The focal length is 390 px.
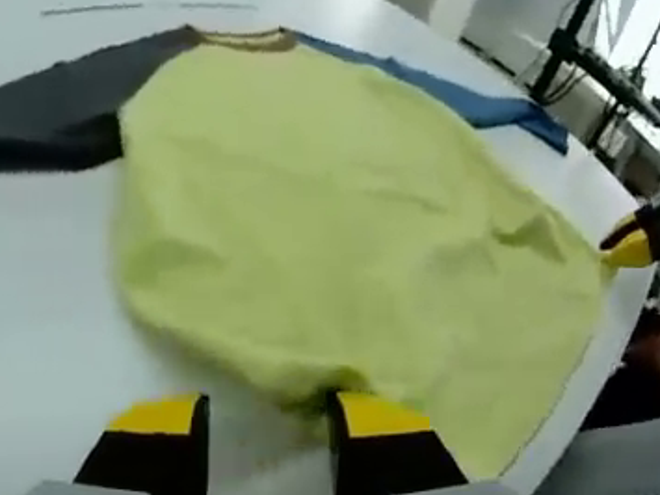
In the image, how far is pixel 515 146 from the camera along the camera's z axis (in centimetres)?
42.7

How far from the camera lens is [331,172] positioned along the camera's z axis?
0.827ft

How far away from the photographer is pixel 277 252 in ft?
0.635

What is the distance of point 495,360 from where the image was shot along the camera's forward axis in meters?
0.198

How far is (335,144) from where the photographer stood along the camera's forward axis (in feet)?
0.902

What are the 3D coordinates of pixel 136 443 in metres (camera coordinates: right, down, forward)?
(-0.045, 0.048, 0.079)

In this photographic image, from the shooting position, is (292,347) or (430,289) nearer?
(292,347)

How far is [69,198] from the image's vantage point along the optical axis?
0.171 m

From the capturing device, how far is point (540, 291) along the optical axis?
0.253 metres

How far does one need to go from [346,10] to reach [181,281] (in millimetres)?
627

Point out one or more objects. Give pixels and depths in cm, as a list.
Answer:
- yellow cloth shirt [343, 231]: 22.0 cm

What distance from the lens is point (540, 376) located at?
202 millimetres

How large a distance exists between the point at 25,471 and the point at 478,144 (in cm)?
39.7

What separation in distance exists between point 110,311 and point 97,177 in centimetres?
8.6

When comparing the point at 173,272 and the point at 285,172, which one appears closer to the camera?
the point at 173,272

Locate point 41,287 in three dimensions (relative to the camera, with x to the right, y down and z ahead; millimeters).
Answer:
(-122, 19, 136)

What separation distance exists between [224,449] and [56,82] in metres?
0.276

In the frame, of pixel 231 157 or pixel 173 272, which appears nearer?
pixel 173 272
